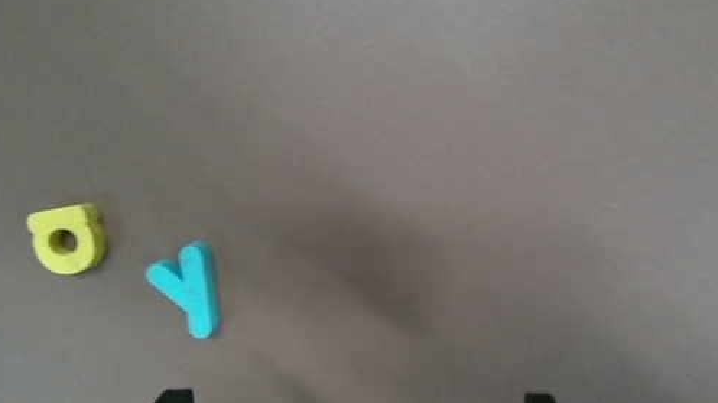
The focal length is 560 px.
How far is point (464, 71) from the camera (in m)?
0.190
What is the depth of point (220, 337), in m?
0.213
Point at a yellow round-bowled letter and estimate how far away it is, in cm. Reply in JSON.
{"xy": [68, 239], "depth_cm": 21.1}
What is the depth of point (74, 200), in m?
0.211
